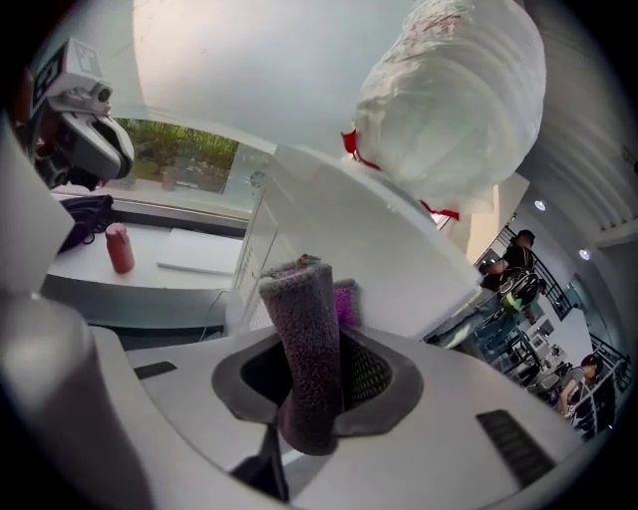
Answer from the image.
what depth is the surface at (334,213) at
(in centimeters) 11.7 cm
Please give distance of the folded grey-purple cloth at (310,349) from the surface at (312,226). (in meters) 0.098 m
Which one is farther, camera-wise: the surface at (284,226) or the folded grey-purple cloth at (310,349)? The surface at (284,226)
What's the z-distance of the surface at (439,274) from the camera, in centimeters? 6.6 cm
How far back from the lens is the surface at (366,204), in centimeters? 10.0 cm
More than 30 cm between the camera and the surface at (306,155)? No
